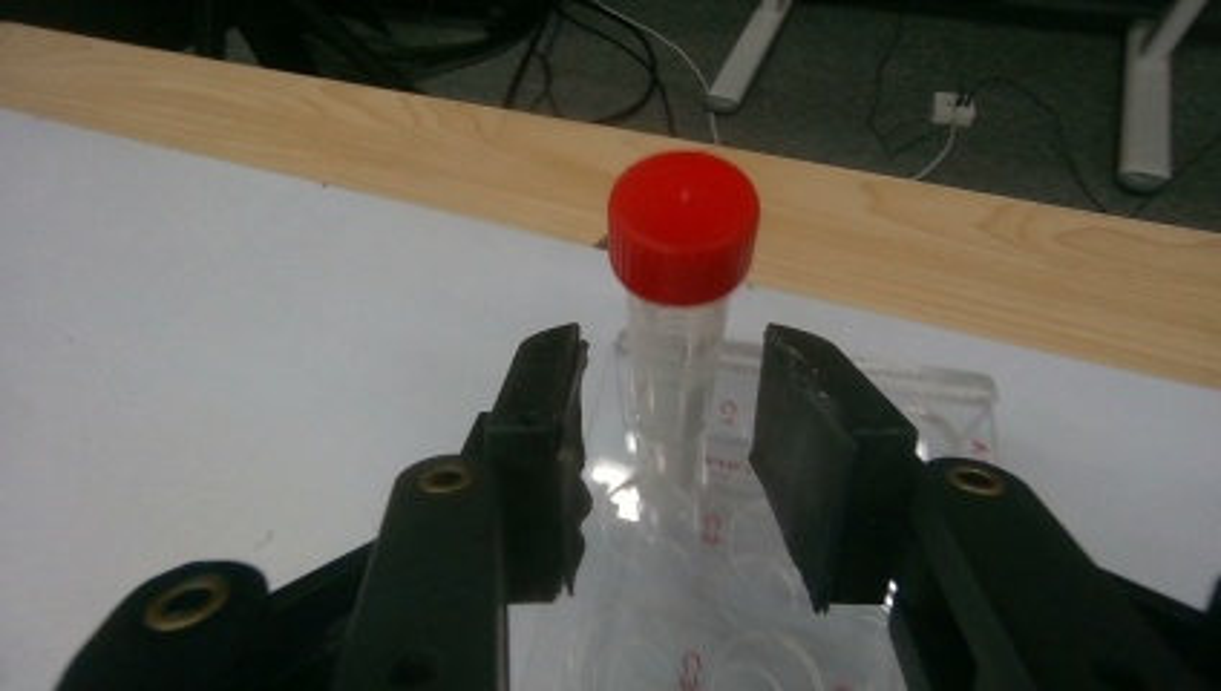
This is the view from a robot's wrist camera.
Compute the depth of the glossy red cap in camera coordinates. [cm] 8.5 cm
Let me know whether the glossy red cap exceeds 4.7 cm in width. Nope
